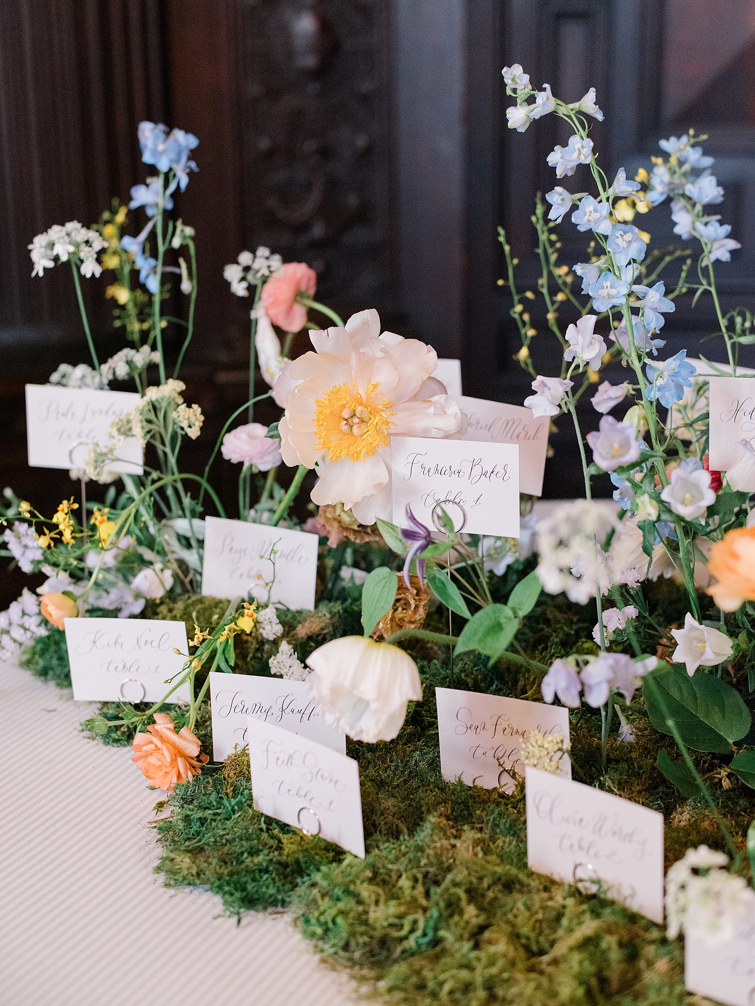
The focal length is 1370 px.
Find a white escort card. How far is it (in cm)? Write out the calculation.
Position in the image: (595, 840)
Opposite edges: (527, 792), (662, 886)
Size in the image = √((662 − 527)² + (886 − 792)²) = 165 px
Real size ≈ 9.4 cm
Depth = focal length × real size / size in the image = 1370 × 9.4 / 165 = 78.0 cm
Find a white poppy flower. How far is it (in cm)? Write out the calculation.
Position in the image: (363, 686)
Opposite edges: (312, 653), (406, 714)
Size in the image = √((406 − 312)² + (714 − 653)²) = 112 px
Real size ≈ 6.4 cm
Depth = focal length × real size / size in the image = 1370 × 6.4 / 112 = 78.3 cm
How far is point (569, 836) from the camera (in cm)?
79.0
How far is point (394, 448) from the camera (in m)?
0.912
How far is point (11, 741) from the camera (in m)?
1.008
